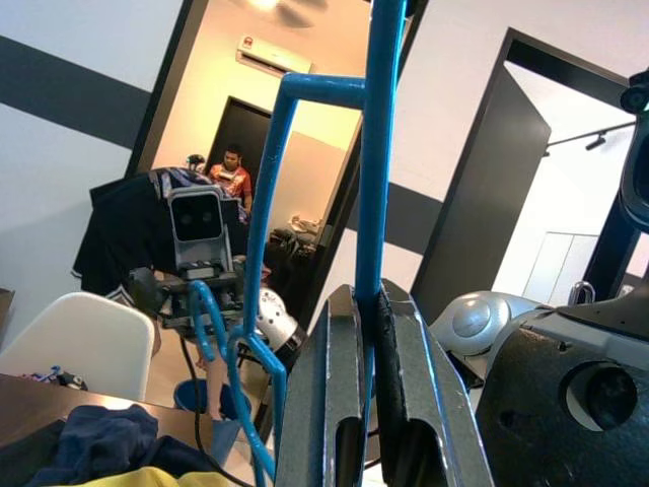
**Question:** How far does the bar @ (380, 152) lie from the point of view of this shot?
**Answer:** 3.2 inches, roughly.

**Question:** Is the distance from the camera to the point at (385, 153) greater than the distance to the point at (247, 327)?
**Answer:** No.

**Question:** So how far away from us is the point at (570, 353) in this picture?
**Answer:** Looks like 9.1 inches.

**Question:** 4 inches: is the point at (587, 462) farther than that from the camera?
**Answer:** Yes.

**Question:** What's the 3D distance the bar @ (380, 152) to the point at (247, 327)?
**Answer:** Somewhere around 4.4 inches.

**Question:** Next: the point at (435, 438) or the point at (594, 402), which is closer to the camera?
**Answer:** The point at (435, 438) is the nearer one.

